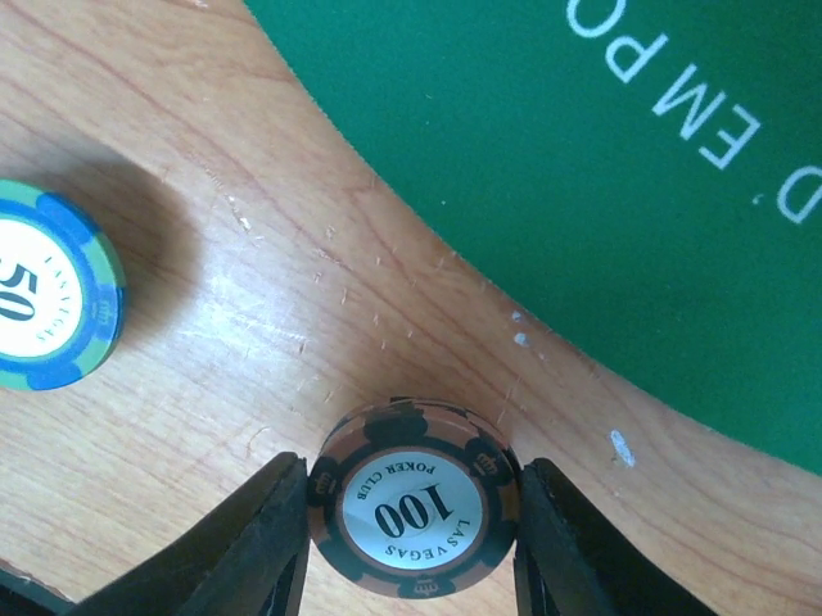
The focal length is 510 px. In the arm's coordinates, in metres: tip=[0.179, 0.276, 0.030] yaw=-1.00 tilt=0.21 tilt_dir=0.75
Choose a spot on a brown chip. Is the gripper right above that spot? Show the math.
Brown chip: at (415, 498)
Spot straight below the gripper: (417, 485)
Offset right in the image ≈ 0.000 m
Offset up in the image ≈ 0.000 m
Image right, in the arm's axes = (cos(yaw), sin(yaw)) = (cos(-1.00), sin(-1.00)) = (0.540, -0.841)
Image up, in the arm's axes = (-sin(yaw), cos(yaw)) = (0.841, 0.540)
Move = offset right × image right + offset up × image up = 0.000 × (0.540, -0.841) + 0.000 × (0.841, 0.540) = (0.000, 0.000) m
New position = tip + move = (0.179, 0.276) + (0.000, 0.000) = (0.179, 0.276) m
Distance to move = √(0.000² + 0.000²) = 0.000 m
Lined up (within 0.02 m)? 0.000 < 0.02, so yes
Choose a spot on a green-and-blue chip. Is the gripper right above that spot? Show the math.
Green-and-blue chip: at (45, 302)
Spot straight below the gripper: (417, 485)
Offset right in the image ≈ -0.068 m
Offset up in the image ≈ 0.034 m
Image right, in the arm's axes = (cos(yaw), sin(yaw)) = (cos(-1.00), sin(-1.00)) = (0.540, -0.841)
Image up, in the arm's axes = (-sin(yaw), cos(yaw)) = (0.841, 0.540)
Move = offset right × image right + offset up × image up = -0.068 × (0.540, -0.841) + 0.034 × (0.841, 0.540) = (-0.008, 0.076) m
New position = tip + move = (0.179, 0.276) + (-0.008, 0.076) = (0.171, 0.352) m
Distance to move = √((-0.008)² + 0.076²) = 0.076 m
Lined up (within 0.02 m)? 0.076 ≥ 0.02, so no
